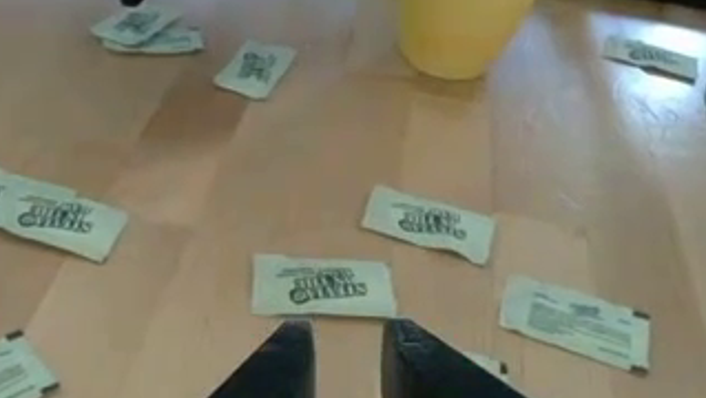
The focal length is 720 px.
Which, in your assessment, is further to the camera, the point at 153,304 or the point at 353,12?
the point at 353,12

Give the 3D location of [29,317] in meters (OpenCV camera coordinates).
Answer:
(-0.132, 0.048, 0.276)

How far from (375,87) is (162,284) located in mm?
209

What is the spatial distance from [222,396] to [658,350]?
0.292 meters

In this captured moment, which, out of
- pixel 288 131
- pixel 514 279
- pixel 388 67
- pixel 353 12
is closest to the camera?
pixel 514 279

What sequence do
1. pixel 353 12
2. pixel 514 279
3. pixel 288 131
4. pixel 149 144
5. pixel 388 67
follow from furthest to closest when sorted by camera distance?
pixel 353 12, pixel 388 67, pixel 288 131, pixel 149 144, pixel 514 279

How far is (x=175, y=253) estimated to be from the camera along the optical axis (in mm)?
318

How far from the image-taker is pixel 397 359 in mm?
93

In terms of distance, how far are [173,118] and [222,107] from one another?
30 millimetres

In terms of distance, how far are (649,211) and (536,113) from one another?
0.309ft

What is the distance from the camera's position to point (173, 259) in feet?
1.035

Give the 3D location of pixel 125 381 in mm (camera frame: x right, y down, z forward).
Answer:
(-87, 70, 263)

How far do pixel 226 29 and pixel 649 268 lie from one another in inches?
11.63

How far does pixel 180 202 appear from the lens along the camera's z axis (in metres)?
0.345

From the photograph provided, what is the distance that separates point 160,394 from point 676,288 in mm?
245

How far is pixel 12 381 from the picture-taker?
25.2 centimetres

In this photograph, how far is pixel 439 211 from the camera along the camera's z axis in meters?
0.373

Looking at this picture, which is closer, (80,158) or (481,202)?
(80,158)

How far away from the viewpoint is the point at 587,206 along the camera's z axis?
0.396 metres

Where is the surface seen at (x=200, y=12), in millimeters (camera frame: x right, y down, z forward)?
(-108, -131, 496)

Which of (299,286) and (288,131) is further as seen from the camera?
(288,131)

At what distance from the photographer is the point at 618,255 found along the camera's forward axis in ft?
1.213

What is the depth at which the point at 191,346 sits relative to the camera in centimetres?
28.1
